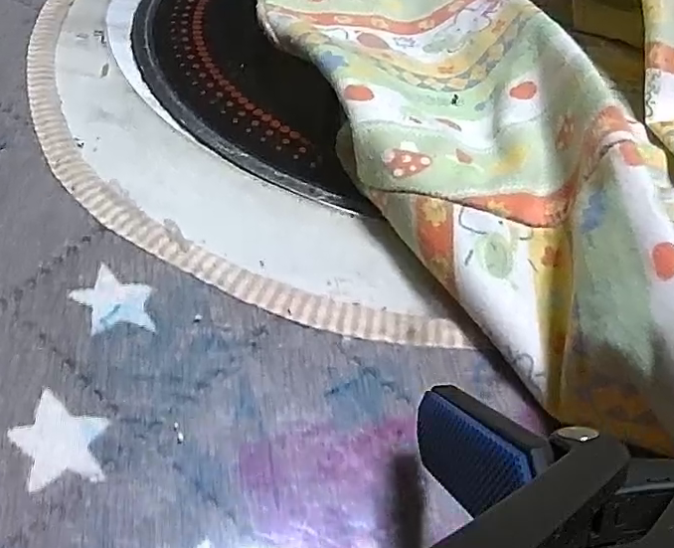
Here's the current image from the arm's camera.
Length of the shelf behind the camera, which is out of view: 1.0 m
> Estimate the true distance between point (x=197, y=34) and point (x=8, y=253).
It comes to 0.143 meters.
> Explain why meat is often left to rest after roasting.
Resting lets the juices settle back through the meat, so less is lost when it is carved.
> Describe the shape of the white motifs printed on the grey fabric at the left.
Five-pointed stars
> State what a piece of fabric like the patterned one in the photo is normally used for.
Soft fabric like this is normally used for wiping, drying or covering things.
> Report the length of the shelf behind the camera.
The shelf behind the camera is 1.0 m long.
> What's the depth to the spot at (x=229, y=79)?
About 0.278 meters.
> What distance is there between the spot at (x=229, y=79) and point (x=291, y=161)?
~0.055 meters
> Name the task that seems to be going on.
Possibly handling or moving a patterned cloth
